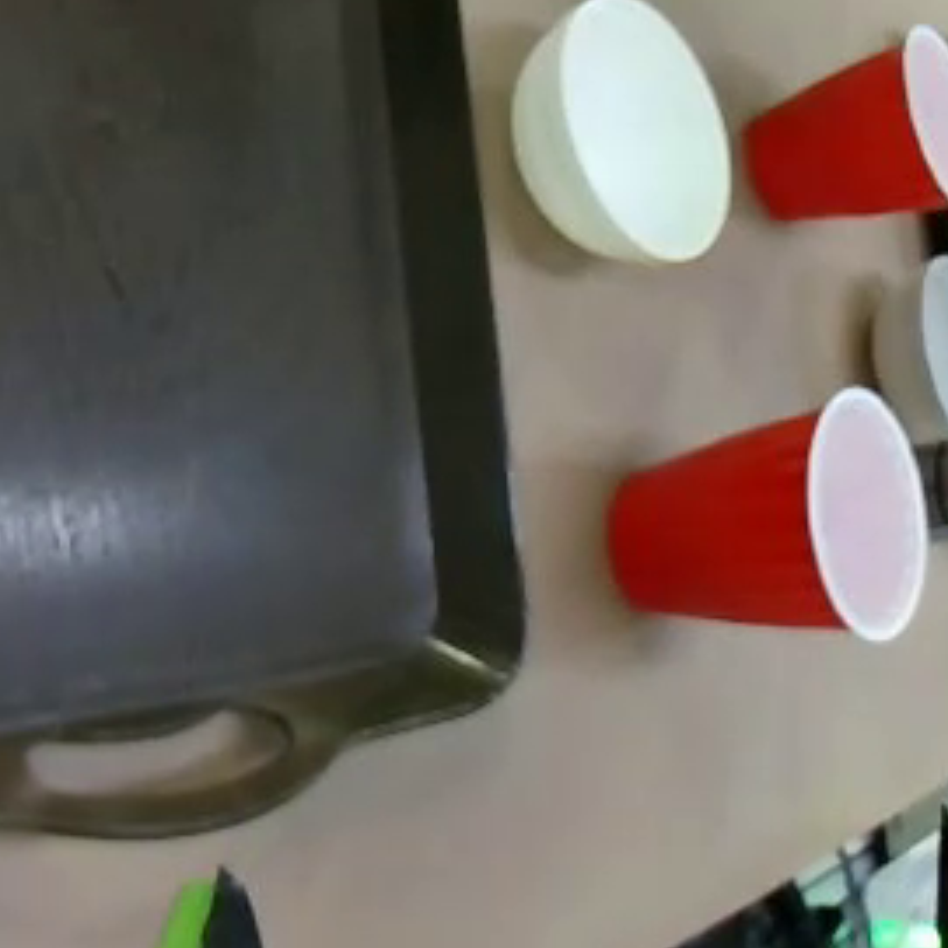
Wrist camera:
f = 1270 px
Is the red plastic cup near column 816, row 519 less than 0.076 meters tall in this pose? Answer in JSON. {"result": false}
